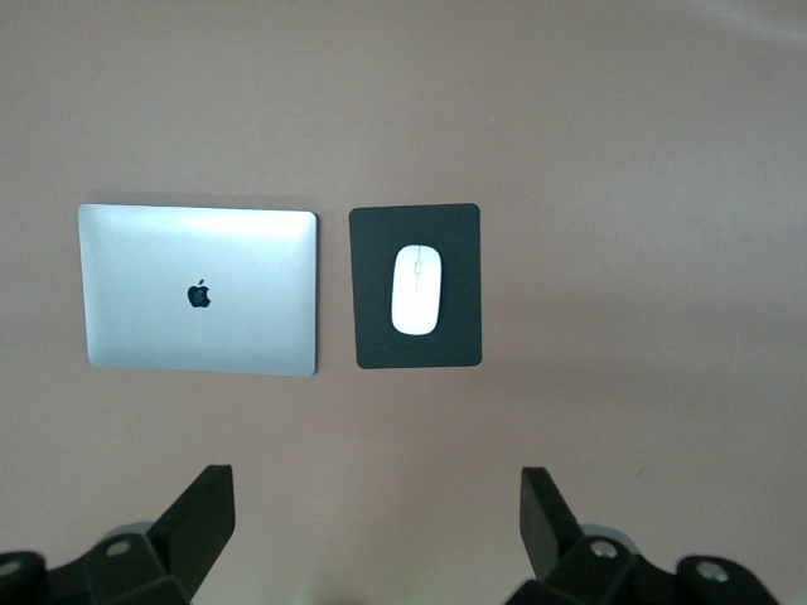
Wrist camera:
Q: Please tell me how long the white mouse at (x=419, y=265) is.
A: Approx. 11.2 centimetres
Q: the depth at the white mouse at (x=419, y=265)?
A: Approx. 60.4 centimetres
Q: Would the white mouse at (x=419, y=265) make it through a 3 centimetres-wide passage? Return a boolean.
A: False
